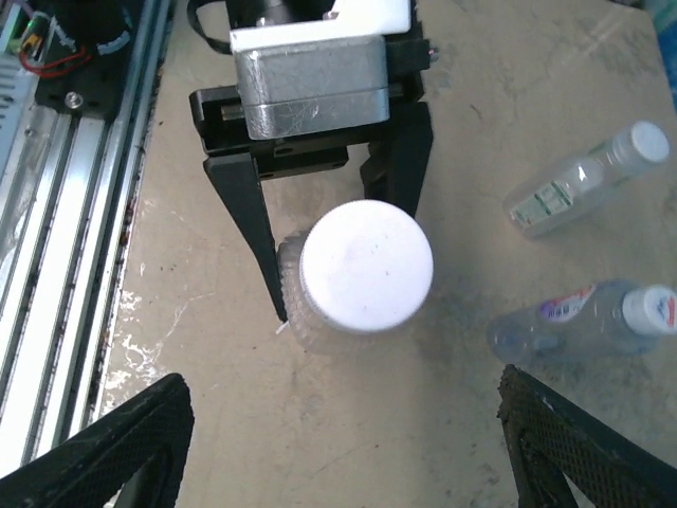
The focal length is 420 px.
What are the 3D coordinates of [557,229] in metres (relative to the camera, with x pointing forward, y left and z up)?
(0.496, -0.264, 0.027)

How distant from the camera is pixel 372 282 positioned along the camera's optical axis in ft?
0.397

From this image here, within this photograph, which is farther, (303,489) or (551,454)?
(303,489)

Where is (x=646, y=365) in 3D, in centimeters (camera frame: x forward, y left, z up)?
(47.0, -35.3, -13.1)

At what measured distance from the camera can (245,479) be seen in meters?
0.344

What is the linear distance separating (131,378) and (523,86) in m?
0.573

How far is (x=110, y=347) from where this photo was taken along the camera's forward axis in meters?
0.351

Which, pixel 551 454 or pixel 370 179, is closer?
pixel 551 454

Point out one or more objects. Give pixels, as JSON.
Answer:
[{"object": "green-yellow-labelled clear bottle", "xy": [561, 191]}, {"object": "pink-purple-labelled clear bottle", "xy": [571, 323]}]

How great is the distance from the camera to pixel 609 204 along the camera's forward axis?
528 mm

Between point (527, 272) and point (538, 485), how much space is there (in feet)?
1.405

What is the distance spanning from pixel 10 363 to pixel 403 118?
36.3 cm

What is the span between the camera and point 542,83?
56.3cm

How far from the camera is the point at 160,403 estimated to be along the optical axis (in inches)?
3.14

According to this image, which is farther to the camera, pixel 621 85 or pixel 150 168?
pixel 621 85

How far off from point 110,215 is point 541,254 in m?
0.461

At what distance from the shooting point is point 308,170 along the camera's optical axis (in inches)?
9.12

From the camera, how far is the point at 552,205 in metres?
0.422
